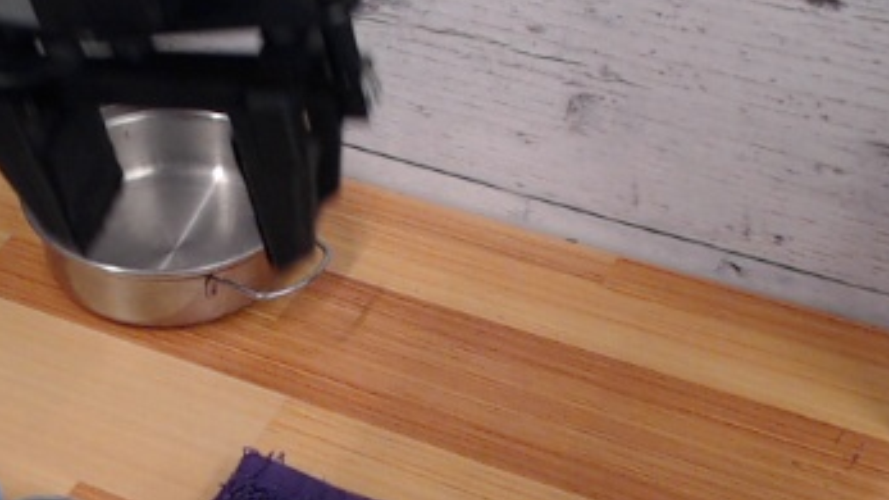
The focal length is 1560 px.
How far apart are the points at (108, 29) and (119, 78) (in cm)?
2.1
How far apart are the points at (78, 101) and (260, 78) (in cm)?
4.8
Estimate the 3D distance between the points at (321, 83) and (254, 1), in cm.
2.1
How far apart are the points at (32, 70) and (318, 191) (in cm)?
6.9
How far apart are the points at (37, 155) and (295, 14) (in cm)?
7.5
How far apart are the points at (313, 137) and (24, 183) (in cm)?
7.2
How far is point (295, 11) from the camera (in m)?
0.30
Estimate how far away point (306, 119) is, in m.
0.32
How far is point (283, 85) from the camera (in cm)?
30.7
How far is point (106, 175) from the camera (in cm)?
37.3
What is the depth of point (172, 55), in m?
0.33
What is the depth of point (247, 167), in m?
0.32
